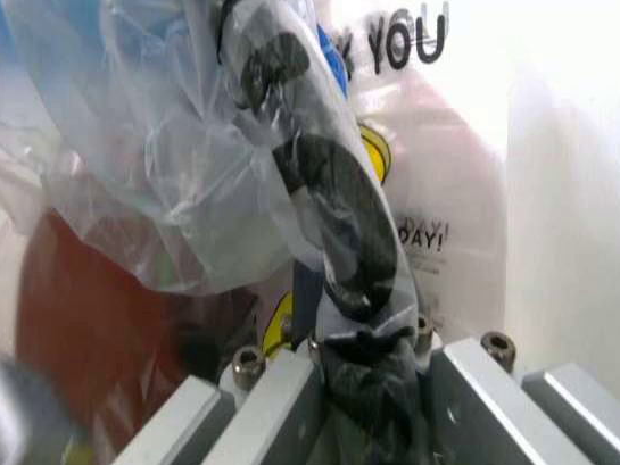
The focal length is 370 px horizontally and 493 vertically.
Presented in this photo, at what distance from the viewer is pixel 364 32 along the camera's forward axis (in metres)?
0.364

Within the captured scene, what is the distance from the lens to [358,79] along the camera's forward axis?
1.246ft

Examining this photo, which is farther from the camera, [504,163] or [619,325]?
[619,325]

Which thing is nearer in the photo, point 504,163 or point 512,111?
point 504,163

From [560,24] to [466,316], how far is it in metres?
0.221

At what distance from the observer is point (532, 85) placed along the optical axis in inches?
14.28

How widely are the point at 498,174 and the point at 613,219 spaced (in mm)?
169

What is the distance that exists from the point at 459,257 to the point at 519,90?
0.143 meters

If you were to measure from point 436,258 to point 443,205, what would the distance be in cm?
4.2

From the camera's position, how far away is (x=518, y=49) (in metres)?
0.359

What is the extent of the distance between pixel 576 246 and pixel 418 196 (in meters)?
0.180

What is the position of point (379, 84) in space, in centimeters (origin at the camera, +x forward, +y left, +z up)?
(35.7, -6.6, 10.6)

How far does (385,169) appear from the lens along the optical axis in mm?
372

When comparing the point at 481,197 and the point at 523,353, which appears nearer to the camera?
the point at 481,197

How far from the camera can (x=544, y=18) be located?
0.347m

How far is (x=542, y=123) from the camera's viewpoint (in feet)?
1.207

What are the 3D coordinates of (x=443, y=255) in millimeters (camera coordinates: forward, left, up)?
(353, -126, -16)

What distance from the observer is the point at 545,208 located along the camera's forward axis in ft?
1.266

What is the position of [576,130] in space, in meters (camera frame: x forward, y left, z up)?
(0.362, -0.258, 0.074)

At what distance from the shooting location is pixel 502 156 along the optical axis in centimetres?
29.6

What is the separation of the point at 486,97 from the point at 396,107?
0.079 meters
